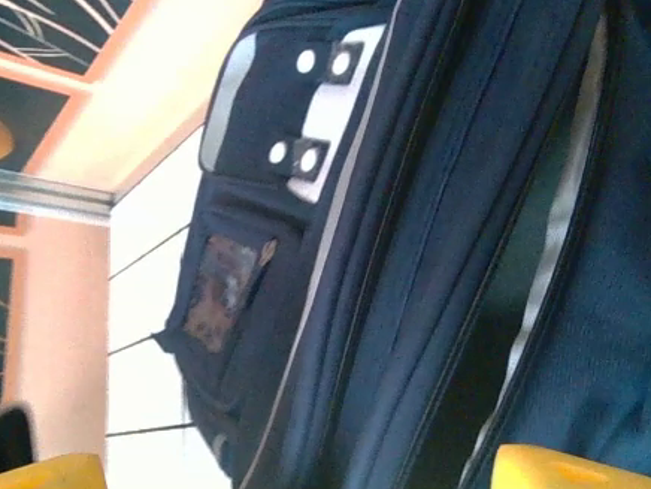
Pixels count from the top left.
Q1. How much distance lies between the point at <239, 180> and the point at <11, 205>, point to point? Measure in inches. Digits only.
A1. 19.6

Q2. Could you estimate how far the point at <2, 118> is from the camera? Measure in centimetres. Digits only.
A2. 63.3

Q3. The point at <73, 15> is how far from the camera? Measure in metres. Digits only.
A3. 0.498

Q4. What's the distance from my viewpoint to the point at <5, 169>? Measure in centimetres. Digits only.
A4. 74.3

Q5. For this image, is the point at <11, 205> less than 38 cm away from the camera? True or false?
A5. False.

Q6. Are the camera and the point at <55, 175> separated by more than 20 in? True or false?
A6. True.

